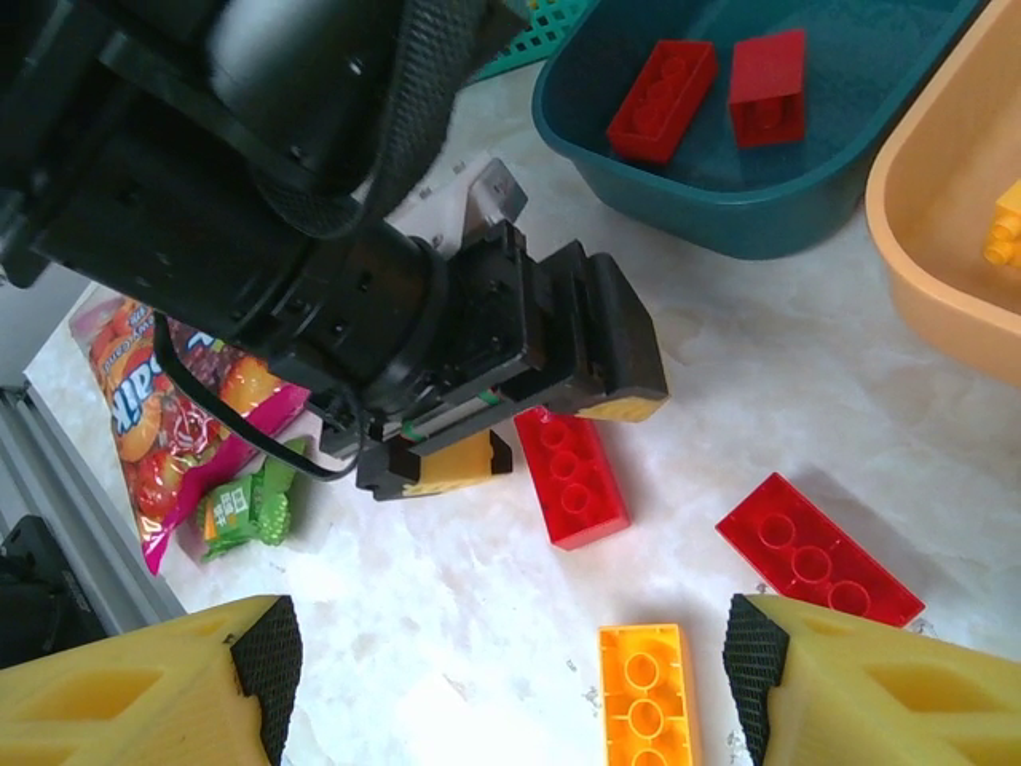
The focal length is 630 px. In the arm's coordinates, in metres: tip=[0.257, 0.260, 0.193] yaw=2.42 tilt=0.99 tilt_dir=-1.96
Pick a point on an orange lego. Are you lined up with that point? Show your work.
Orange lego: pixel (646, 694)
Where the gripper would land if lowered straight down: (720, 669)
Gap right in the picture: about -0.025 m
Gap up in the picture: about -0.009 m
Picture right, in the arm's axes = (cos(yaw), sin(yaw)) = (cos(2.42), sin(2.42)) = (-0.751, 0.661)
Picture up, in the arm's axes = (-sin(yaw), cos(yaw)) = (-0.661, -0.751)
Move = gap right * picture right + gap up * picture up = -0.025 * (-0.751, 0.661) + (-0.009) * (-0.661, -0.751) = (0.025, -0.010) m
New position = tip + move = (0.257, 0.260) + (0.025, -0.010) = (0.282, 0.250) m
Length of the move = sqrt(0.025^2 + (-0.010)^2) = 0.027 m
Lined up (within 0.02 m)? 0.027 >= 0.02, so no
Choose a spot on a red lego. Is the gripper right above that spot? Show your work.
Red lego: pixel (570, 474)
Where the gripper would land if lowered straight down: (720, 669)
Gap right in the picture: about -0.050 m
Gap up in the picture: about 0.079 m
Picture right, in the arm's axes = (cos(yaw), sin(yaw)) = (cos(2.42), sin(2.42)) = (-0.751, 0.661)
Picture up, in the arm's axes = (-sin(yaw), cos(yaw)) = (-0.661, -0.751)
Move = gap right * picture right + gap up * picture up = -0.050 * (-0.751, 0.661) + 0.079 * (-0.661, -0.751) = (-0.015, -0.092) m
New position = tip + move = (0.257, 0.260) + (-0.015, -0.092) = (0.242, 0.168) m
Length of the move = sqrt((-0.015)^2 + (-0.092)^2) = 0.093 m
Lined up (within 0.02 m)? 0.093 >= 0.02, so no
